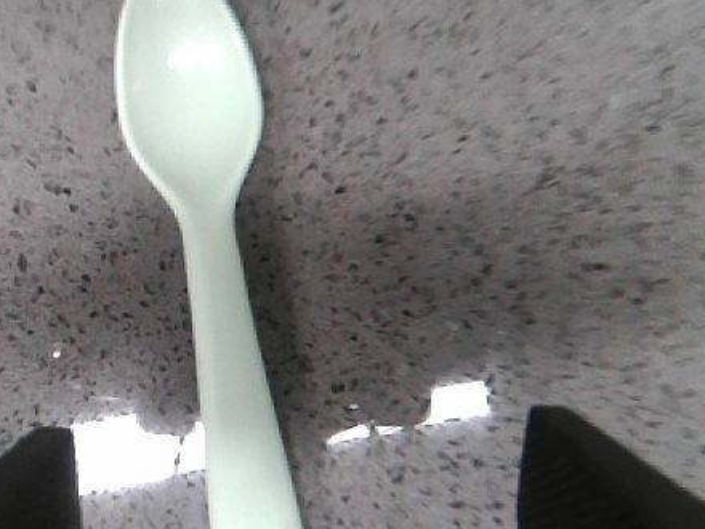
How far back from the lens is the spoon at (x=221, y=319)? Round it. Tell me briefly. Answer: The depth of the spoon at (x=221, y=319) is 7 inches.
From the camera's point of view, is the point at (x=124, y=109) more than 4.4 inches away? Answer: yes
How distant is the spoon at (x=221, y=319) from the point at (x=124, y=109)? Round it. Tell me briefly. Answer: The Euclidean distance from the point at (x=124, y=109) to the spoon at (x=221, y=319) measures 2 inches.
Estimate how far from the lens the point at (x=603, y=169) is. Round it. Tell me briefly. Answer: The depth of the point at (x=603, y=169) is 8 inches.
What's the distance from my viewpoint to the point at (x=595, y=350)? Round it. Tell me briefly. Answer: In camera coordinates, the point at (x=595, y=350) has a depth of 8 inches.
In this picture, how far from the camera is the point at (x=398, y=48)? Round it. Tell me briefly. Answer: The point at (x=398, y=48) sits 8 inches from the camera.
